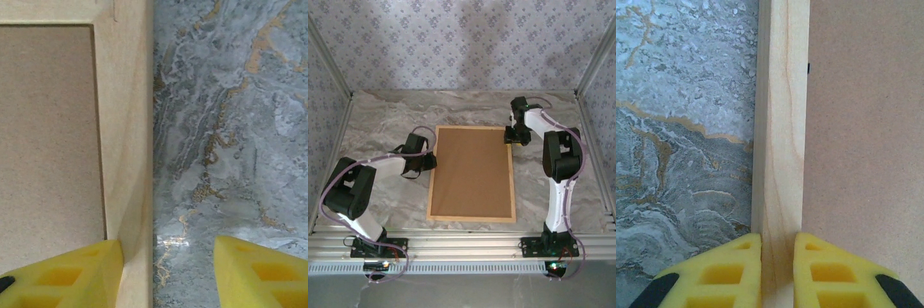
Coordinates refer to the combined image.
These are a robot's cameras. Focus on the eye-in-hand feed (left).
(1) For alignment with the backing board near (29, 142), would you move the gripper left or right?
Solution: left
